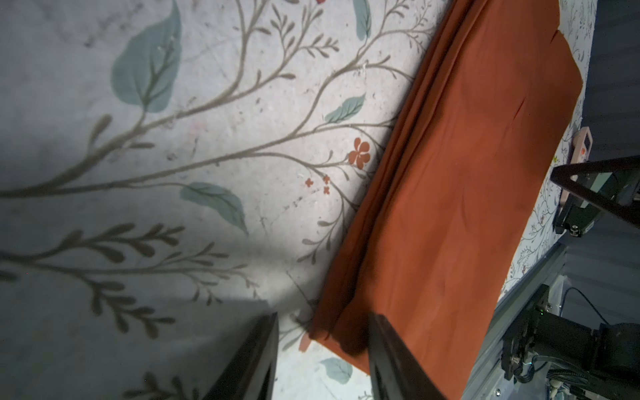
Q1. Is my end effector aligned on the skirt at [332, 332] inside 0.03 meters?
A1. yep

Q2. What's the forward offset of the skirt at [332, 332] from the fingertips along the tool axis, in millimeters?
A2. about 8 millimeters

